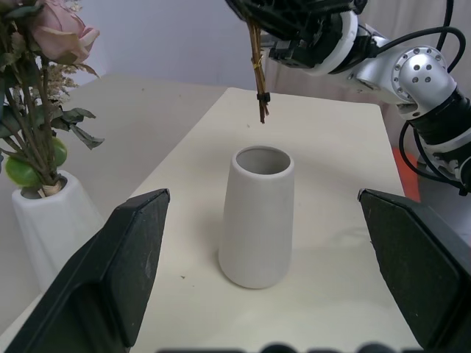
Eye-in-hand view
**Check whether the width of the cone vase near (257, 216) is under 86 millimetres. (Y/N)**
Y.

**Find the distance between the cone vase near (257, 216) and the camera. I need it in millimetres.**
Approx. 252 millimetres.

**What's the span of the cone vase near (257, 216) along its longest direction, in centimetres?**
Approx. 14.7 centimetres.

